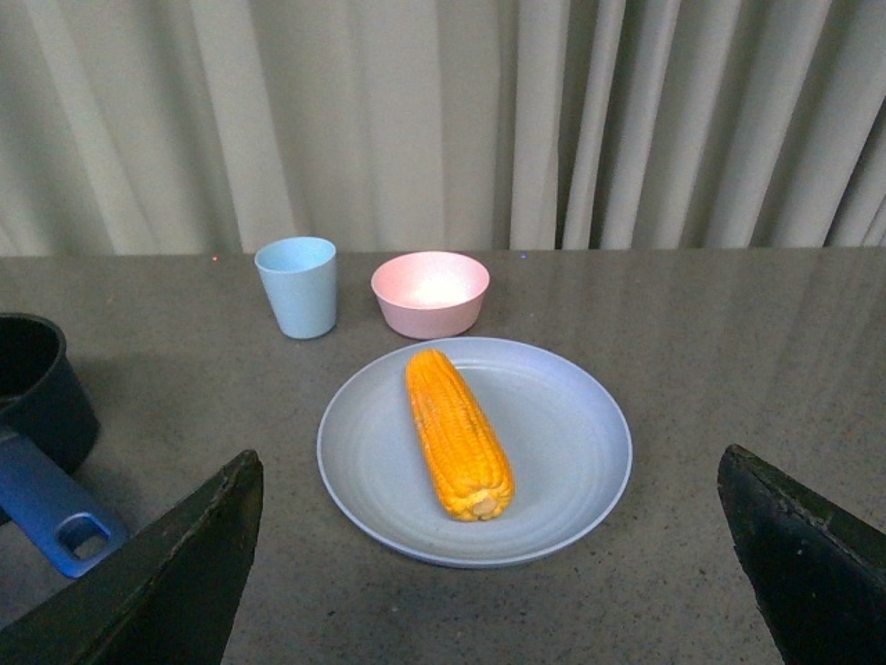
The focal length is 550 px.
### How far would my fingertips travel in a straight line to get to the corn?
around 255 mm

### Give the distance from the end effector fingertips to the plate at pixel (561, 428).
around 350 mm

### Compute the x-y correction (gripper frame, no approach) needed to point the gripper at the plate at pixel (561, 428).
right 84 mm / down 210 mm

